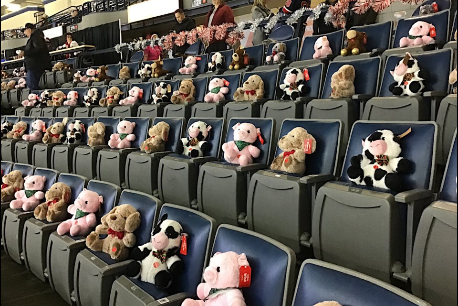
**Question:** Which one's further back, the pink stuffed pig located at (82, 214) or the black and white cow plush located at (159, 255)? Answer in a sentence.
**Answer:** It's the pink stuffed pig.

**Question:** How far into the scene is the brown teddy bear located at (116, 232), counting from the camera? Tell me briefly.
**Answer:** Close to 3.4 m.

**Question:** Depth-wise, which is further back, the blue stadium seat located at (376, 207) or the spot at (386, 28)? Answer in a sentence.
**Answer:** The spot at (386, 28) lies farther out.

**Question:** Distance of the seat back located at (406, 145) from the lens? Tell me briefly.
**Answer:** 3.0 m from the camera.

